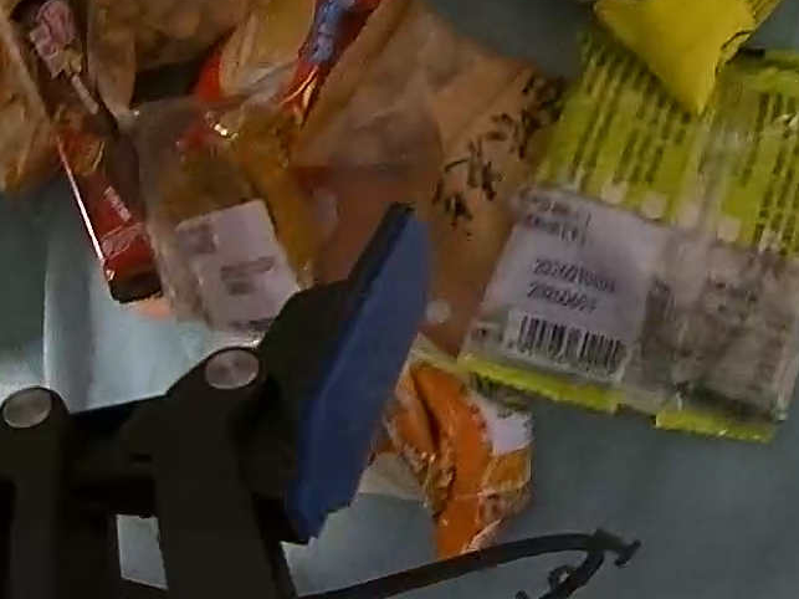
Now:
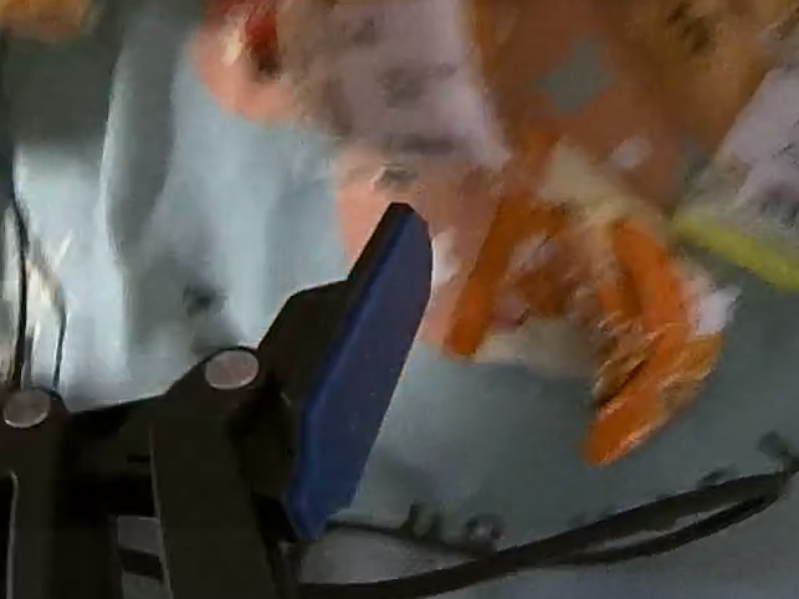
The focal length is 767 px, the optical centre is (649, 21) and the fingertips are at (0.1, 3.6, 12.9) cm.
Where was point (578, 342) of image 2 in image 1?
[405, 468]
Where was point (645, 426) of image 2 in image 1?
[482, 531]
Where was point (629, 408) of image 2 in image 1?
[458, 518]
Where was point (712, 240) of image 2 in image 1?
[492, 374]
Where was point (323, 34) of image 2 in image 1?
[176, 248]
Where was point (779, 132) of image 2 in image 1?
[525, 277]
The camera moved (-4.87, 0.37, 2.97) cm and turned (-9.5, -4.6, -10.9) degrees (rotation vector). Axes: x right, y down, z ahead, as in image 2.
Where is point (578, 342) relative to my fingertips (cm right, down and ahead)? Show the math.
Same point in image 1: (405, 468)
Lens distortion: too large to triangulate
Estimated depth ≈ 15.5 cm
Right of the camera ≈ -1.5 cm
Down from the camera ≈ 7.0 cm
From the fingertips = (right, down, depth) - fingertips = (-1.5, 7.0, 15.5) - (0.1, 3.6, 12.9) = (-1.6, 3.4, 2.6) cm
Between the fingers? no
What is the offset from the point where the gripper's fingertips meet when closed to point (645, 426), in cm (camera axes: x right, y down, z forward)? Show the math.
Same point in image 1: (482, 531)
Lens distortion: too large to triangulate
Estimated depth ≈ 14.6 cm
Right of the camera ≈ -0.1 cm
Down from the camera ≈ 8.6 cm
From the fingertips = (right, down, depth) - fingertips = (-0.1, 8.6, 14.6) - (0.1, 3.6, 12.9) = (-0.2, 5.0, 1.7) cm
Between the fingers? no
